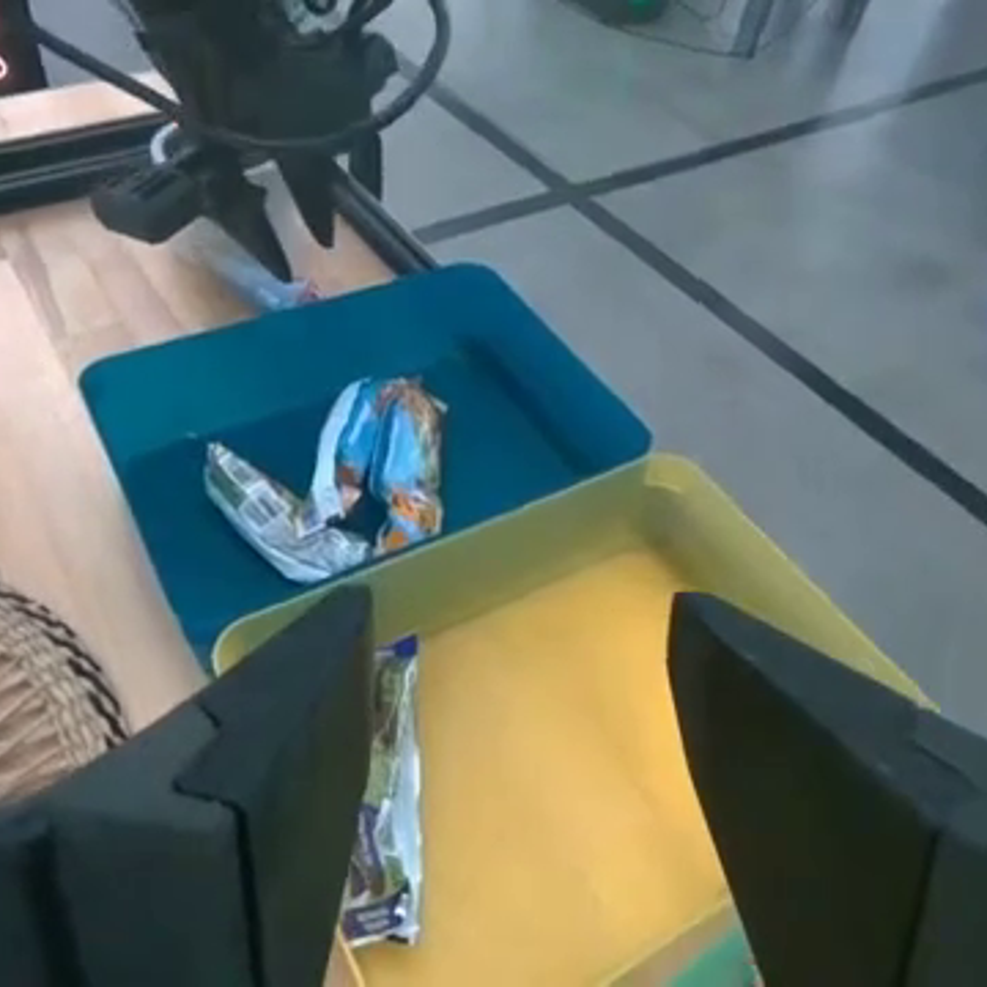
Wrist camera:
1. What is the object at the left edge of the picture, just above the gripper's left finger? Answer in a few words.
a woven straw item
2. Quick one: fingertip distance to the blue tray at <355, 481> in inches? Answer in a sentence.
Right now, the blue tray at <355, 481> is 14.9 inches from the gripper tips.
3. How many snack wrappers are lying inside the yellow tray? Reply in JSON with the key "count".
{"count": 1}
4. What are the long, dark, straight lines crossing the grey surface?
They are dark lines running across the floor.
